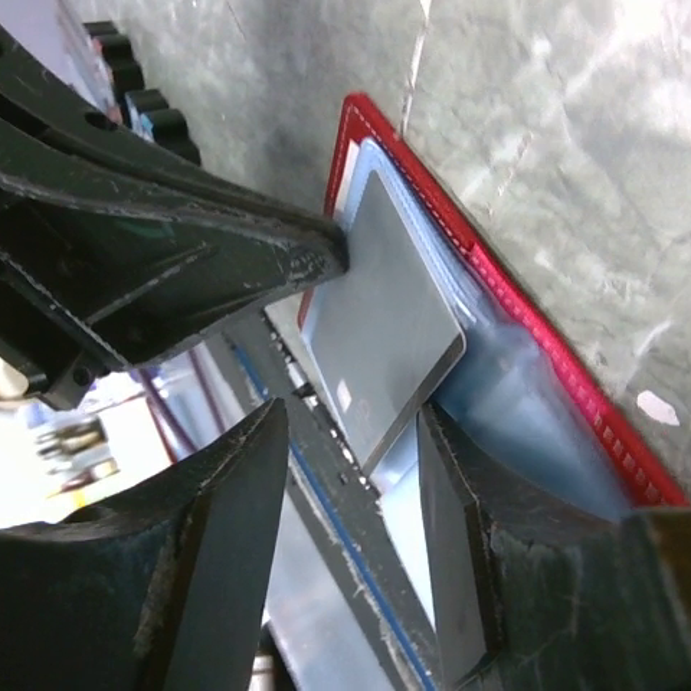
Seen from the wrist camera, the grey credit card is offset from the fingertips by 0.8cm right.
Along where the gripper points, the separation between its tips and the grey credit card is 2.4cm.
